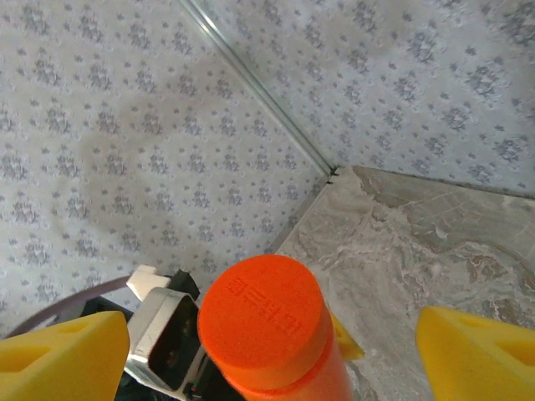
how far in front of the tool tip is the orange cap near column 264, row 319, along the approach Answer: 2.2 centimeters in the pointing direction.
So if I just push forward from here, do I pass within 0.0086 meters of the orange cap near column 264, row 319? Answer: No.
